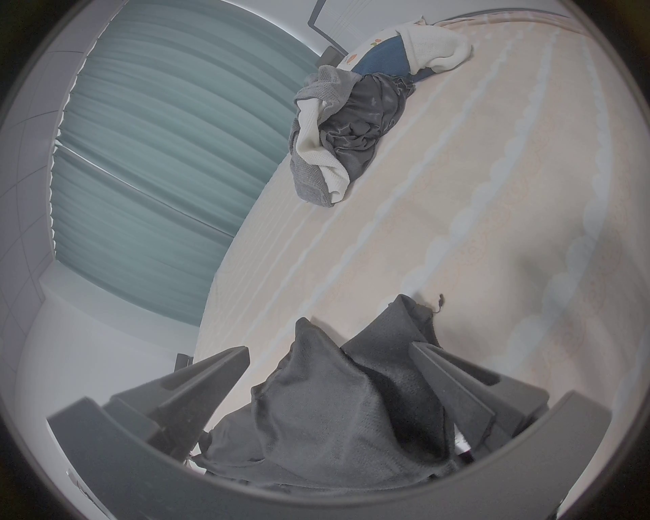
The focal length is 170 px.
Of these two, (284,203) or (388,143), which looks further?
(284,203)

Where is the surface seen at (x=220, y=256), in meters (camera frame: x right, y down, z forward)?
(-1.067, -0.035, 1.636)

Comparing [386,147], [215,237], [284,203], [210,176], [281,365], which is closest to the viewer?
[281,365]

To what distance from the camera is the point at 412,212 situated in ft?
0.469

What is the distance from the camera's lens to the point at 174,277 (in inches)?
62.14

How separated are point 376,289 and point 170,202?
1.835 metres

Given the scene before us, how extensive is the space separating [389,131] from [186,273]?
2.167m

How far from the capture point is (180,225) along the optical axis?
4.379 ft

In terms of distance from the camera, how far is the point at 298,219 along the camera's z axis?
1.104 ft

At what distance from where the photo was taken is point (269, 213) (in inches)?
22.89

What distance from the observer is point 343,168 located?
221 mm

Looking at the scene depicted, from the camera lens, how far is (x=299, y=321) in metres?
0.189

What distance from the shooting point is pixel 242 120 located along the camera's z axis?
104.0 cm

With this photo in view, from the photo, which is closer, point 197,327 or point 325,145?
point 325,145

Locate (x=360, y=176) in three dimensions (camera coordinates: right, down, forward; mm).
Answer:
(50, -117, 231)

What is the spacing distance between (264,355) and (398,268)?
0.745 ft

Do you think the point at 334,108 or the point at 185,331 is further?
the point at 185,331

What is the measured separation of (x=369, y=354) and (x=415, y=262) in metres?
0.075

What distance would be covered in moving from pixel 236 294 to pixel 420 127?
1.890 feet

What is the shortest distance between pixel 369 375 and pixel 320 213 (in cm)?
23.4

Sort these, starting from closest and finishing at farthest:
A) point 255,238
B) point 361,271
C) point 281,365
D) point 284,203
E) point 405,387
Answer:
point 405,387
point 361,271
point 281,365
point 284,203
point 255,238

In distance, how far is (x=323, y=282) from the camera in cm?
20.0

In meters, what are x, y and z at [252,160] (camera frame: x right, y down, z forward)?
(-0.587, -0.803, 1.245)
